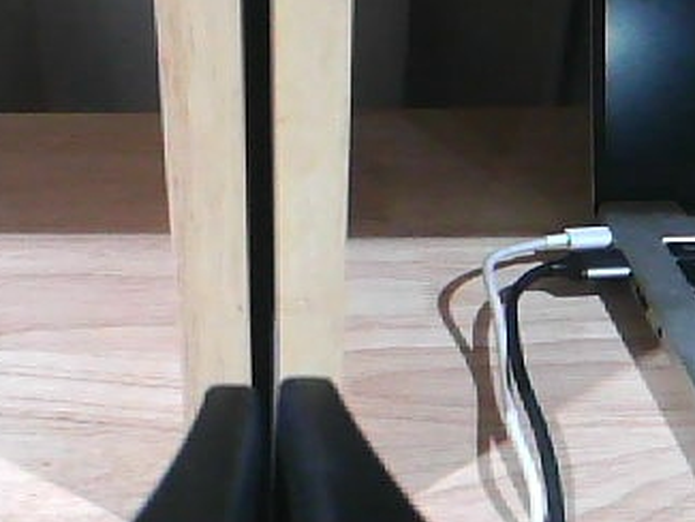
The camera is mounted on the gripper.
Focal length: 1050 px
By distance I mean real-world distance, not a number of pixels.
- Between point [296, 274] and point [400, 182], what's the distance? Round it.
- 29 cm.
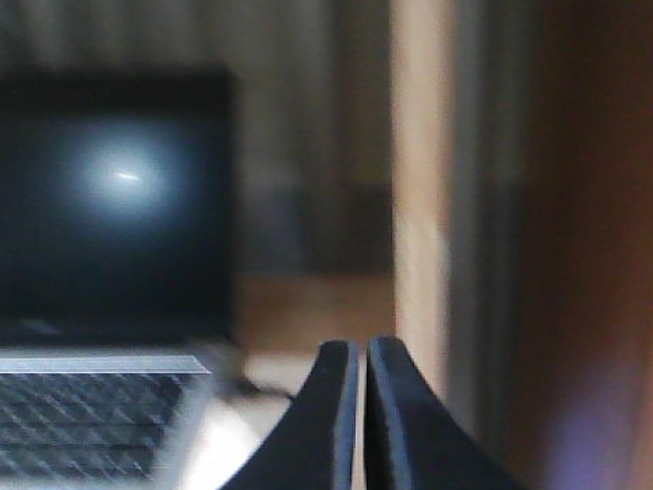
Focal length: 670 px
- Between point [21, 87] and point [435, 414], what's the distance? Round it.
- 55 cm.
